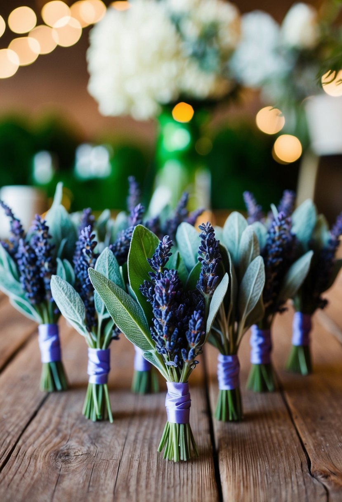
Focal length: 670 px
Longest visible extent of the fuzzy gray-green leaf at (123,311)? -> 6.0 cm
How much length does the purple satin ribbon at (260,346) have? -> 3.0 cm
How wide do my fingers need to spread to hold the herb bundle at (167,317)? -> 6.0 cm
What gripper opening do I need for the lavender sprig at (82,274)? -> 1.3 cm
the fuzzy gray-green leaf at (123,311) how wide -> 1.7 cm
